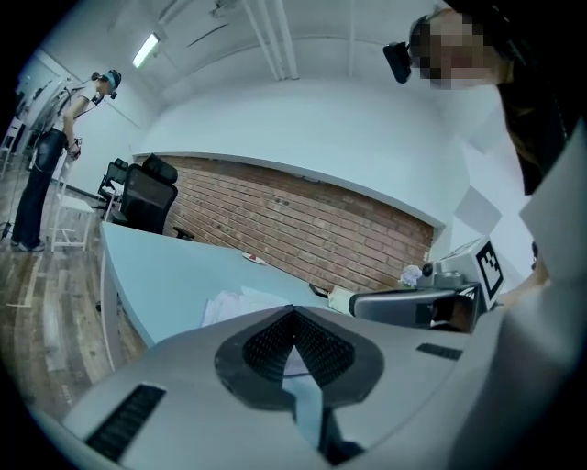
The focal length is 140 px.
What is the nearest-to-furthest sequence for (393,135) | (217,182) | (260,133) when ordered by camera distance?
1. (393,135)
2. (260,133)
3. (217,182)

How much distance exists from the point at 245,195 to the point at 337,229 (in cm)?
75.1

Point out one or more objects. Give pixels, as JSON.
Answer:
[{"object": "pack", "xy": [231, 304]}]

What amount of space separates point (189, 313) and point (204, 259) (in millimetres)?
326

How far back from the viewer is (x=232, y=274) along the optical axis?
452mm

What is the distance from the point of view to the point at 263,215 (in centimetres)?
99.2

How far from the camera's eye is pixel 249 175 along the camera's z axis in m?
1.082

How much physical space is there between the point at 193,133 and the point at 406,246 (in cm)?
244.1

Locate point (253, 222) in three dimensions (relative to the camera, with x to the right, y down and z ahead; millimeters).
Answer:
(-298, -96, 997)

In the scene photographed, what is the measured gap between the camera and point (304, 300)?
0.483 metres

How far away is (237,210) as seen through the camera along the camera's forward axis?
104.3cm

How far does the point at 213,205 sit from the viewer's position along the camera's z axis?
43.46 inches

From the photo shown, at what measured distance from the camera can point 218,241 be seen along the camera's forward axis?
3.365ft

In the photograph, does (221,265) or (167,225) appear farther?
(167,225)

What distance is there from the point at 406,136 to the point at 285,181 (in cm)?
104.5

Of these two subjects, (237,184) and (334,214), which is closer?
(334,214)

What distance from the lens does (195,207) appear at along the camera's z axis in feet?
3.755

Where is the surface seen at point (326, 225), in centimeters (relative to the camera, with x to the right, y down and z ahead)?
(21.2, -6.8, 89.7)
